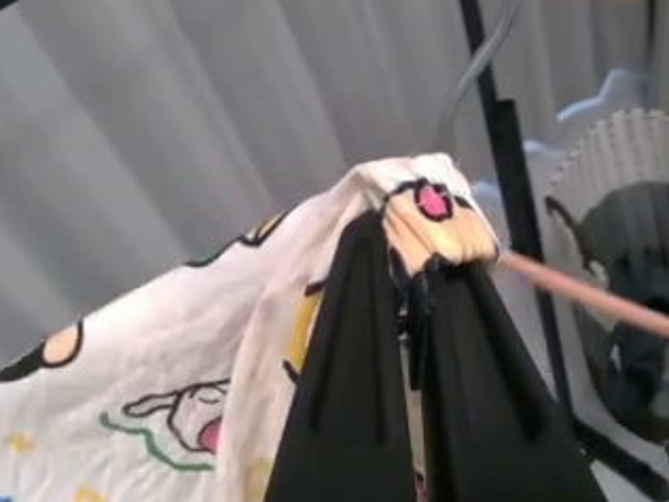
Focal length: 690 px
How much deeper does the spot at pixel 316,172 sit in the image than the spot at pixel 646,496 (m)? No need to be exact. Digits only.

0.3

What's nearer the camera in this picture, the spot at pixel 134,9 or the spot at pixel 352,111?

spot at pixel 134,9

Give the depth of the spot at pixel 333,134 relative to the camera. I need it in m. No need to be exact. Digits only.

1.4

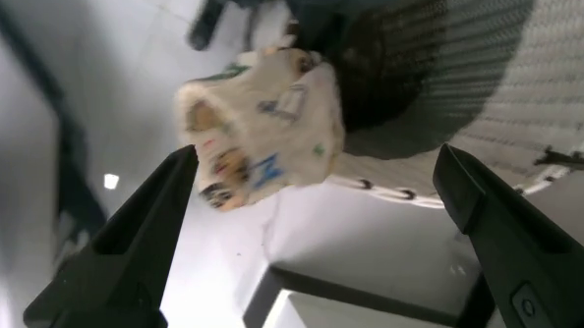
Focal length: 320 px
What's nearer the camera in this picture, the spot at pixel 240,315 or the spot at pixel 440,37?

spot at pixel 440,37

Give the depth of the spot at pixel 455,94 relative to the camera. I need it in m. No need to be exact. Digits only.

0.5

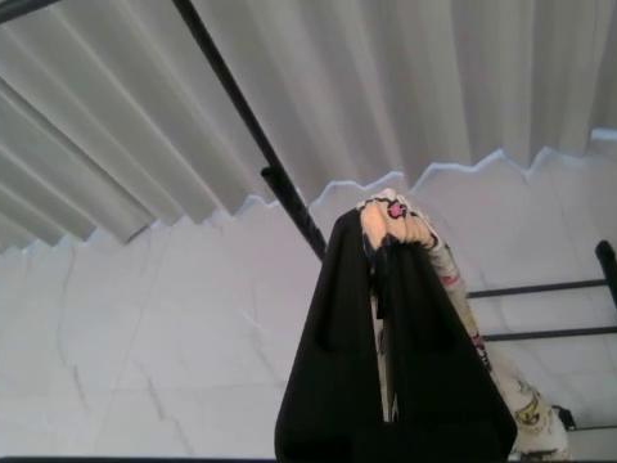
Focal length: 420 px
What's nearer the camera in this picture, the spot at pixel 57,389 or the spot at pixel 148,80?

spot at pixel 148,80

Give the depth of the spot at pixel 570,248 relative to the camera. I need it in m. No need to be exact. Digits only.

1.2

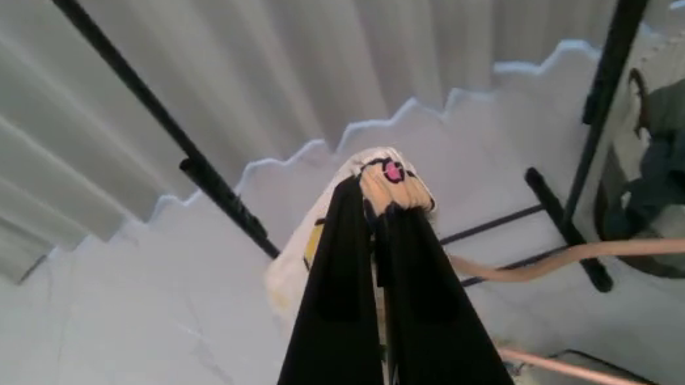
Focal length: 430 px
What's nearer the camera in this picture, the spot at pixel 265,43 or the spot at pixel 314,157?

spot at pixel 265,43

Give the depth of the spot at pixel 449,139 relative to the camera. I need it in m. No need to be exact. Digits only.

1.5

